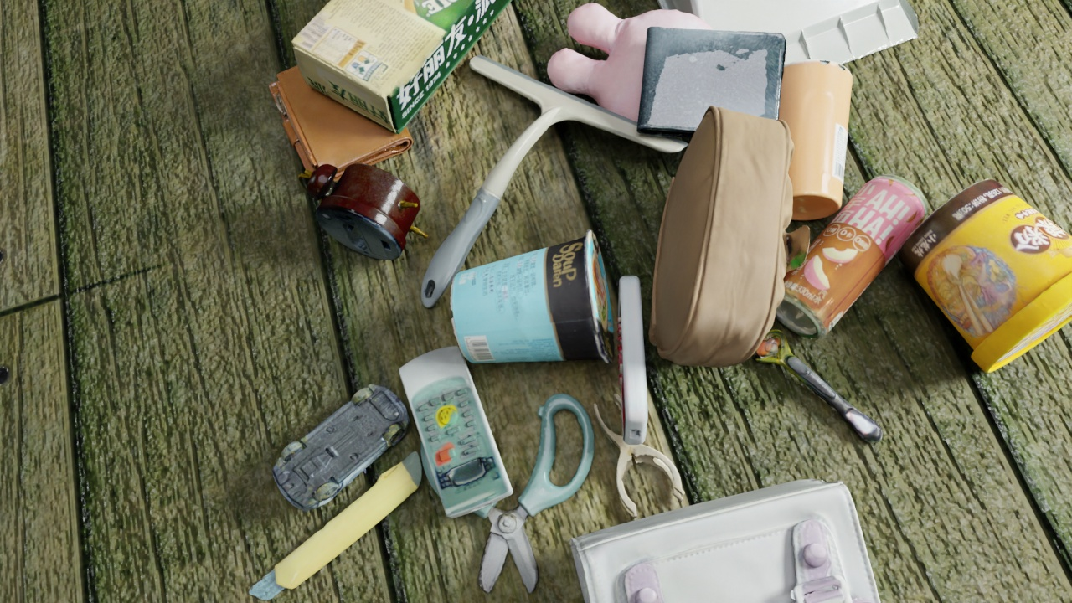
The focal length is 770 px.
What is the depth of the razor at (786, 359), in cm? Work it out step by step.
Opposite edges: (761, 342), (882, 432)
Real size parallel to the image plane ~ 12.4 cm
Size in the image = sqrt((882 - 761)**2 + (432 - 342)**2) = 151 px
Distance = focal length * real size / size in the image = 770 * 12.4 / 151 = 63.2 cm
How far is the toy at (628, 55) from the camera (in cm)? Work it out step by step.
Opposite edges: (547, 72), (709, 26)
Real size parallel to the image plane ~ 15.9 cm
Size in the image = sqrt((709 - 547)**2 + (72 - 26)**2) = 168 px
Distance = focal length * real size / size in the image = 770 * 15.9 / 168 = 72.9 cm
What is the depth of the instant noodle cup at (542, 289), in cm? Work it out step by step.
Opposite edges: (449, 297), (611, 297)
Real size parallel to the image plane ~ 13.4 cm
Size in the image = 611 - 449 = 162 px
Distance = focal length * real size / size in the image = 770 * 13.4 / 162 = 63.7 cm
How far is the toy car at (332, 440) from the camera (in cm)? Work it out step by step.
Opposite edges: (283, 495), (397, 396)
Real size parallel to the image plane ~ 12.6 cm
Size in the image = sqrt((397 - 283)**2 + (495 - 396)**2) = 151 px
Distance = focal length * real size / size in the image = 770 * 12.6 / 151 = 64.3 cm
